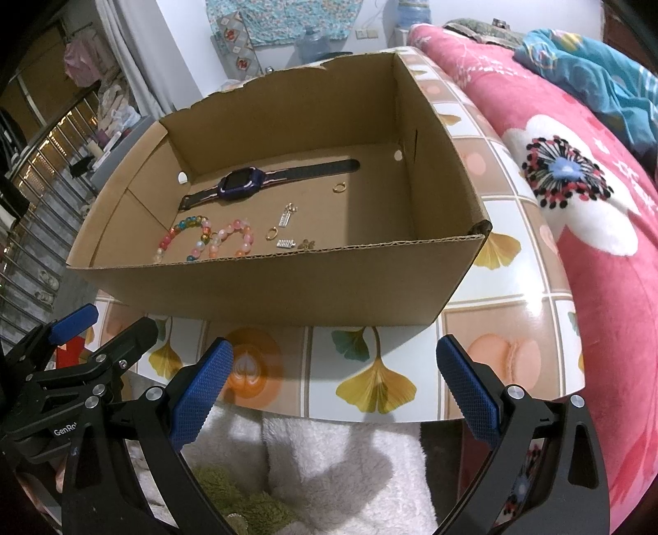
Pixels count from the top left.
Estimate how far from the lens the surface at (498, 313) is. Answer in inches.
6.1 inches
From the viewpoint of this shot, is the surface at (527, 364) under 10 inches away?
yes
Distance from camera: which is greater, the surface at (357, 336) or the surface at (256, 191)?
the surface at (256, 191)
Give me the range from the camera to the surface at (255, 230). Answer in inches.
9.3 inches
